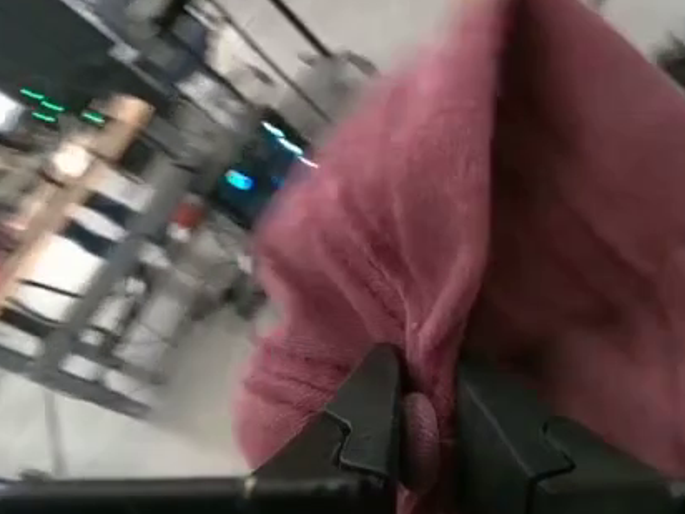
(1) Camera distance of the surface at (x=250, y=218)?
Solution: ~240.4 cm.
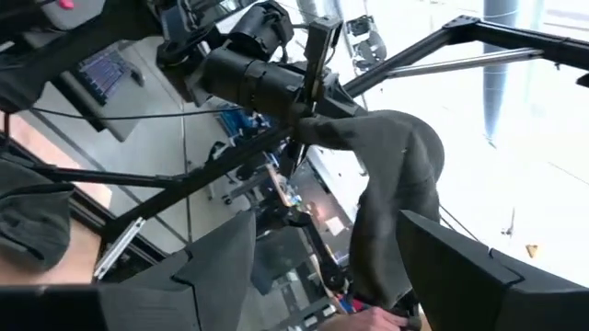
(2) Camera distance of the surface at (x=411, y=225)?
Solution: ~9.4 cm.
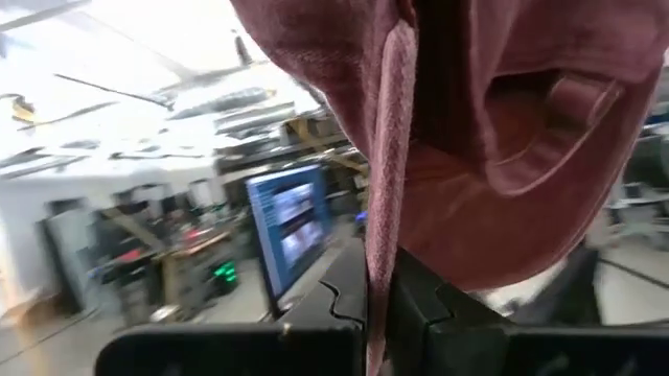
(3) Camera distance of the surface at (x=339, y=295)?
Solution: ~6.8 cm.
